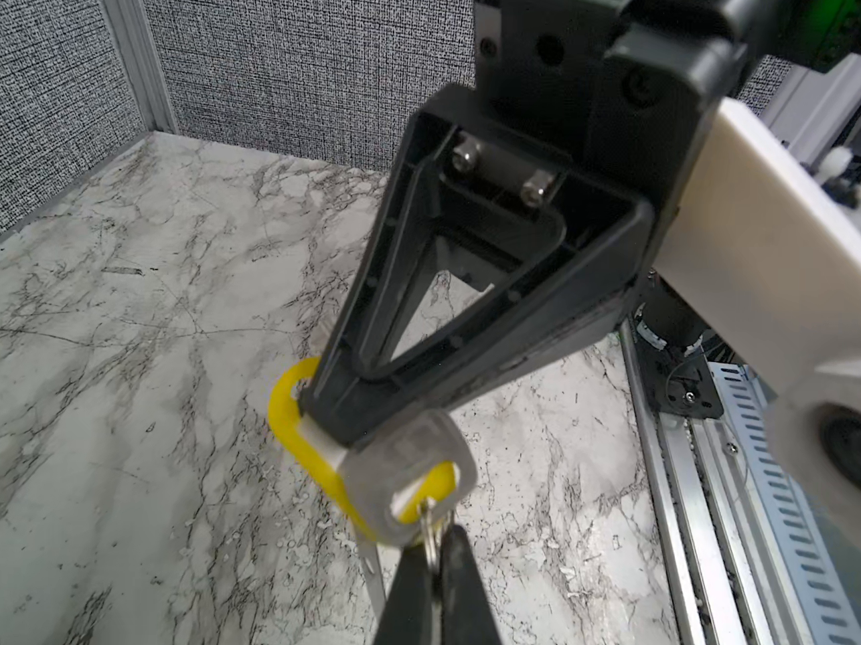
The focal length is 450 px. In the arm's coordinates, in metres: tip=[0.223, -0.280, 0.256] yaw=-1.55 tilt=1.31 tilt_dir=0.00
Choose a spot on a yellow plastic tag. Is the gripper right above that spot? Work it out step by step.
Yellow plastic tag: at (318, 460)
Where the gripper would land: (429, 555)
Offset right in the image ≈ -0.025 m
Offset up in the image ≈ 0.015 m
Image right, in the arm's axes = (cos(yaw), sin(yaw)) = (cos(-1.55), sin(-1.55)) = (0.021, -1.000)
Image up, in the arm's axes = (-sin(yaw), cos(yaw)) = (1.000, 0.021)
Move = offset right × image right + offset up × image up = -0.025 × (0.021, -1.000) + 0.015 × (1.000, 0.021) = (0.014, 0.025) m
New position = tip + move = (0.223, -0.280) + (0.014, 0.025) = (0.237, -0.255) m
Length of the move = √(0.014² + 0.025²) = 0.029 m
Lined up (within 0.02 m)? 0.029 ≥ 0.02, so no
